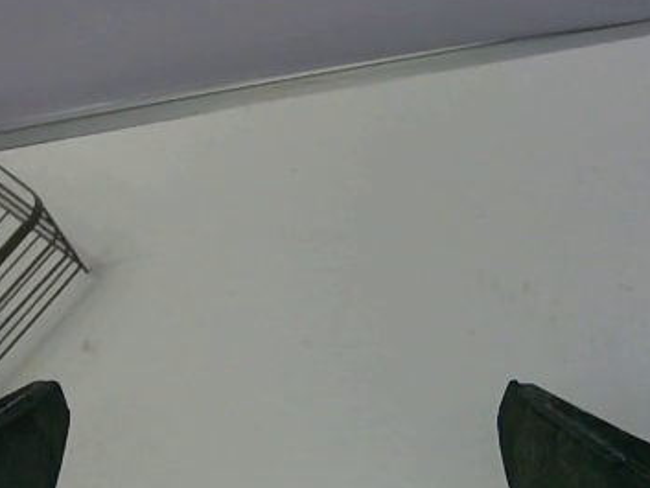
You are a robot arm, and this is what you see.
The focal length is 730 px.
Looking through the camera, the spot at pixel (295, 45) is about 28.1 in away.
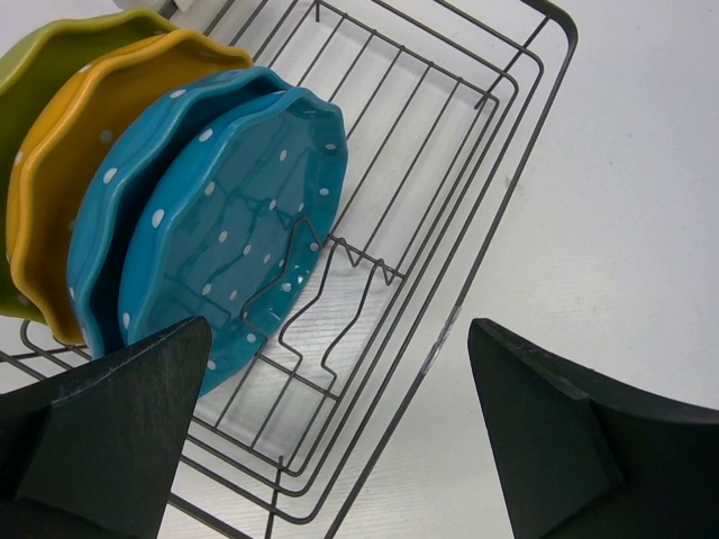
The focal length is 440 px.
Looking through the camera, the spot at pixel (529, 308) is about 15.1 in away.
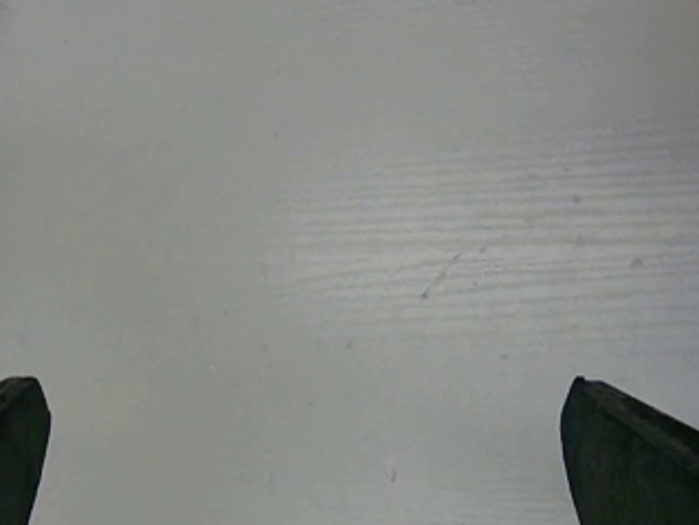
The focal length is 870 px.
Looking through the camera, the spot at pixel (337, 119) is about 13.3 in away.
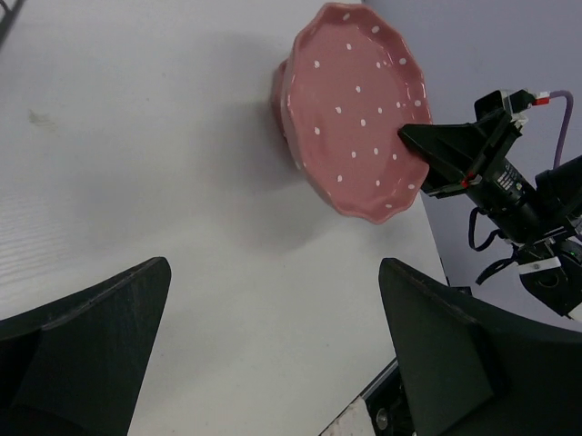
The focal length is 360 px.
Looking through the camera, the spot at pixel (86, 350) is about 3.5 in away.
